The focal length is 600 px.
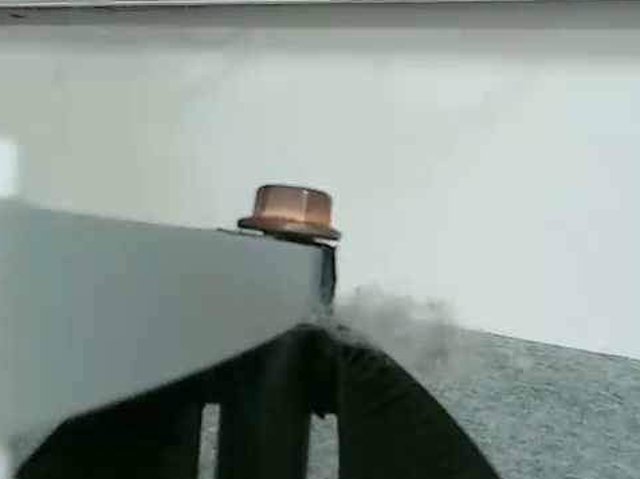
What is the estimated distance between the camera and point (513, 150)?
41.9 cm

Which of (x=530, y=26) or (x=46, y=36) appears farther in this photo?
(x=46, y=36)

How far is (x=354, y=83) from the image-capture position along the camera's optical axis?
0.445 m

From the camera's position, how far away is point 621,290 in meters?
0.421

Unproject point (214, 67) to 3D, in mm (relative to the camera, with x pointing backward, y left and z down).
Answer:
(-483, 86, -139)

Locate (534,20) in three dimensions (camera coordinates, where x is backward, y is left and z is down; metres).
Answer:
(-0.389, -0.138, -0.141)

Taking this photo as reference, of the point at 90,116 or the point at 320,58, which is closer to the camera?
the point at 320,58

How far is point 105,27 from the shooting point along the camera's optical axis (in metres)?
0.507

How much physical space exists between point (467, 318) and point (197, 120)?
27.1 centimetres

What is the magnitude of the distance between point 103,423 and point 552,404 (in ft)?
1.124

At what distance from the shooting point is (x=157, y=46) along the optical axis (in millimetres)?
495

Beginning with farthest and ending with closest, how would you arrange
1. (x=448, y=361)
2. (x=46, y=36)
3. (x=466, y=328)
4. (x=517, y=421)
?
(x=46, y=36)
(x=466, y=328)
(x=448, y=361)
(x=517, y=421)

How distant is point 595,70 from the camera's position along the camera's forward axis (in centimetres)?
38.7

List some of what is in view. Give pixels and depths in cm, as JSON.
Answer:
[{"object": "black sleeve", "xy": [263, 432], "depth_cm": 11.8}]

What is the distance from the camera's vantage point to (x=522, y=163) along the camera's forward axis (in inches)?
16.52

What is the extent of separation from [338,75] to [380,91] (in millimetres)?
34

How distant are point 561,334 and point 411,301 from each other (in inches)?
4.31

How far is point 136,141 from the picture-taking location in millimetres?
535
